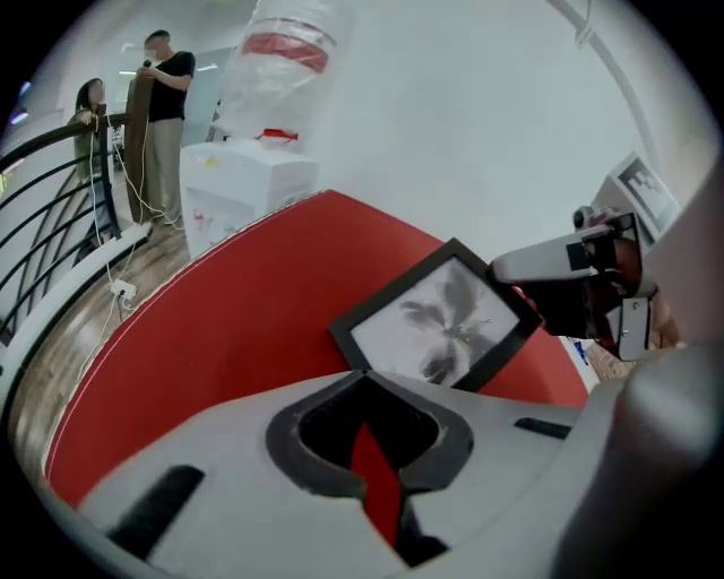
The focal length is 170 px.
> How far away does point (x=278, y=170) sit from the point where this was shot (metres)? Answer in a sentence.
The camera sees point (x=278, y=170) at a depth of 0.292 metres.
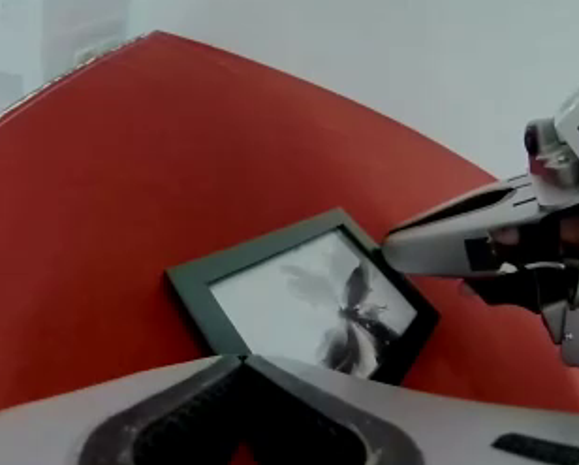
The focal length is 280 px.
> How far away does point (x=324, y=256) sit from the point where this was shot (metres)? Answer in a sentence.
The camera sees point (x=324, y=256) at a depth of 0.188 metres.
